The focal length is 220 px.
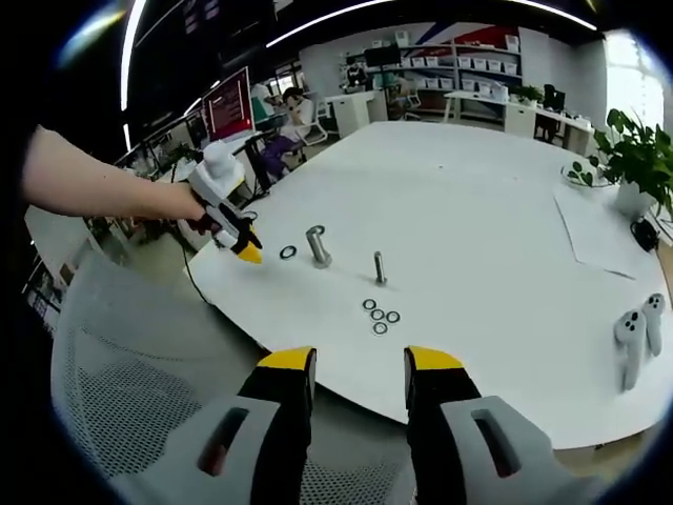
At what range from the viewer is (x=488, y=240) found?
33.4cm

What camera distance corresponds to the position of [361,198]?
19.77 inches

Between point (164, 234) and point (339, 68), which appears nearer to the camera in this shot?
point (164, 234)

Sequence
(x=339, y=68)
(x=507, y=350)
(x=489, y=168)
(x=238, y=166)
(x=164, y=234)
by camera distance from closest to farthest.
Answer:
1. (x=507, y=350)
2. (x=238, y=166)
3. (x=489, y=168)
4. (x=164, y=234)
5. (x=339, y=68)

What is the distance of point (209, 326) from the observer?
0.323 meters

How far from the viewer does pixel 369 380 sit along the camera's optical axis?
0.223m

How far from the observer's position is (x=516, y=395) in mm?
159

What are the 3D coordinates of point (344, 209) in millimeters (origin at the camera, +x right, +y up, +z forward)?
(-14, 91, 480)

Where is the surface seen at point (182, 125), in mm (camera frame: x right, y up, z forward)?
(-3846, 2874, 3344)

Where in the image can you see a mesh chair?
(137,368)

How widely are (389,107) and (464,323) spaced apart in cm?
436.0

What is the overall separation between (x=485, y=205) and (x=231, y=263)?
554 millimetres

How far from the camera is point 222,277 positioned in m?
0.402

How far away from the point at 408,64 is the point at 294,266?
5.763 meters

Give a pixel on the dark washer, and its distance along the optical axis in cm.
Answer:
[288, 251], 41.4 cm

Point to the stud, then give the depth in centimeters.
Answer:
(318, 245), 34.3 centimeters

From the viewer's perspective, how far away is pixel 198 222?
0.261 meters

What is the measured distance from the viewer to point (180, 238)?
7.212 ft

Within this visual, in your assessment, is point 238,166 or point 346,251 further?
point 346,251

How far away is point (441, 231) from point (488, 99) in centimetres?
287.8

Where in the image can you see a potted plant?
[631,158]
